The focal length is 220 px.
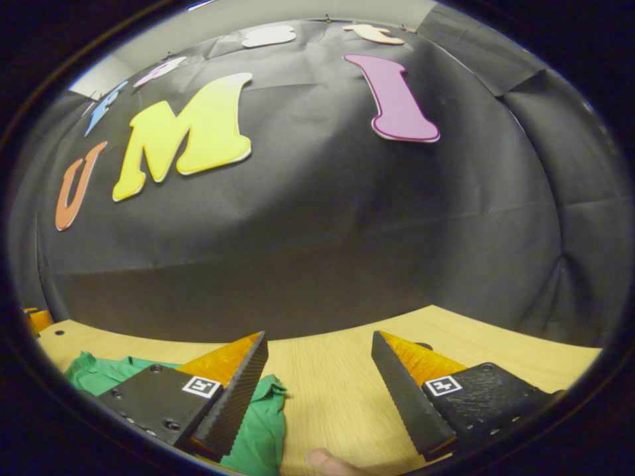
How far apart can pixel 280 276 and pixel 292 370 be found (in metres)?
0.164

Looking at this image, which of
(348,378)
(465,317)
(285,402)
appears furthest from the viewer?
(465,317)

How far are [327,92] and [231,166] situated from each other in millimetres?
250

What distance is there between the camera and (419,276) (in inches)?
13.82

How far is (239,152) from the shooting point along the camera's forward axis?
12.26 inches

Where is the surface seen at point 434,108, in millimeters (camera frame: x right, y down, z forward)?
(256, -328, 328)

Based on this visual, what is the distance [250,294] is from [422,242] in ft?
1.008

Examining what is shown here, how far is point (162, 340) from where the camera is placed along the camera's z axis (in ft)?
1.005

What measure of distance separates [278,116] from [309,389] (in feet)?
1.564

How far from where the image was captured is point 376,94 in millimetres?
312

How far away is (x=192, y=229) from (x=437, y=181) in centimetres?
43.3

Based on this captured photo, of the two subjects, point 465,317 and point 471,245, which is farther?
point 471,245

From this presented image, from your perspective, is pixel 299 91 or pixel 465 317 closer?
pixel 465 317

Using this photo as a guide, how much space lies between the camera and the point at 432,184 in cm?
33.1

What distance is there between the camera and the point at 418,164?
0.326 meters

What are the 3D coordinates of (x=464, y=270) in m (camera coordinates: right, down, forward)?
(0.291, 0.071, 0.342)

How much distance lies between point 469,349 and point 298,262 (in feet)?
0.981

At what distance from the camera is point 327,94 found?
322 mm

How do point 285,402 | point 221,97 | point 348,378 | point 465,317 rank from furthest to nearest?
1. point 221,97
2. point 465,317
3. point 348,378
4. point 285,402

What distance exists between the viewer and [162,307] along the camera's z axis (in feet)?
0.978

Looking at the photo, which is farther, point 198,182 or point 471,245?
point 471,245

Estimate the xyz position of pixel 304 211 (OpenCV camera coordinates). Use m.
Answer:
(-0.019, -0.044, 0.312)

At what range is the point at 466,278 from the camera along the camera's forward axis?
341 mm
